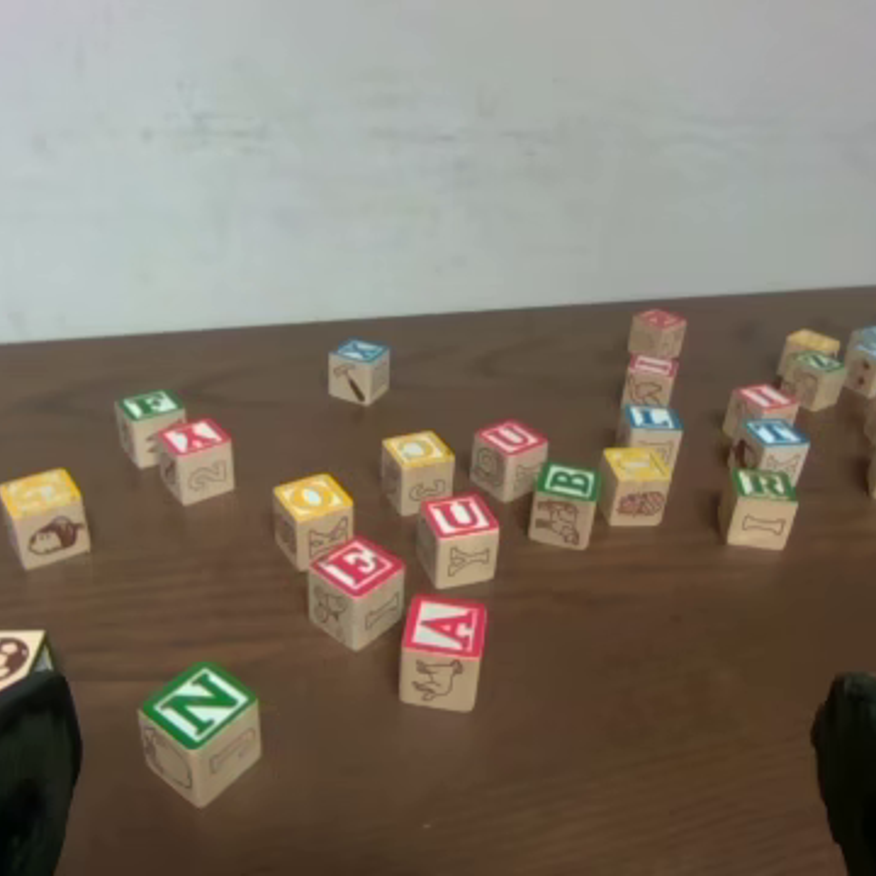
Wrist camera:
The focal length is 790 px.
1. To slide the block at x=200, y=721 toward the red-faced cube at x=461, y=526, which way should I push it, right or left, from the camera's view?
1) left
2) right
2
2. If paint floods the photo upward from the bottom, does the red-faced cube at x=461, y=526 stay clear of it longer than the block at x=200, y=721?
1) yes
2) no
1
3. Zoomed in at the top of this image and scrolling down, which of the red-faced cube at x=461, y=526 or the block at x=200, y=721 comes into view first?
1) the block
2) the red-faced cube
2
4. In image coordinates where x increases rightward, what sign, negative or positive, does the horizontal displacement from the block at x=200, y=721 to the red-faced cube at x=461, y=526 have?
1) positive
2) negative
1
